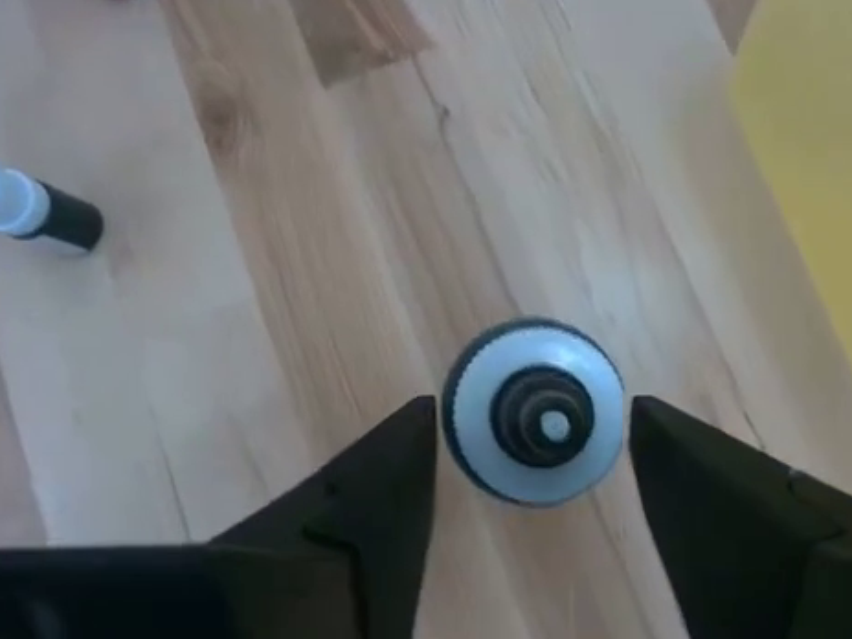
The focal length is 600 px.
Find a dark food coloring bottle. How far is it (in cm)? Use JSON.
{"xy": [11, 202], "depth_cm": 16.4}
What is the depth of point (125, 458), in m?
0.188
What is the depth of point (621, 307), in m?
0.188
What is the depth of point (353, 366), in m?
0.189
